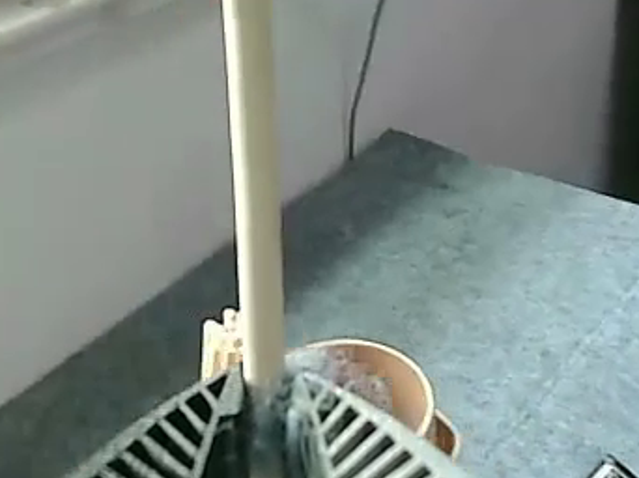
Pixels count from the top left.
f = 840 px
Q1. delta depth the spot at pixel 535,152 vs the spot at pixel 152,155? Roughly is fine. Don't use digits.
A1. five hundred thirty-four millimetres

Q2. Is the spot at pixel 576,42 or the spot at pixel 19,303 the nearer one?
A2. the spot at pixel 19,303

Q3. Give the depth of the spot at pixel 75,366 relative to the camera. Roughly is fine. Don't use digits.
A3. six hundred twenty-nine millimetres

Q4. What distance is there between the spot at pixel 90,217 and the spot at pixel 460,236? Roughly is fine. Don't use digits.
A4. three hundred four millimetres

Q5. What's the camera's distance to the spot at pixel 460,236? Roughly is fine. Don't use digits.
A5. seven hundred twelve millimetres

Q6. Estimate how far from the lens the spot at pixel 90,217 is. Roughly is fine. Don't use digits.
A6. six hundred three millimetres

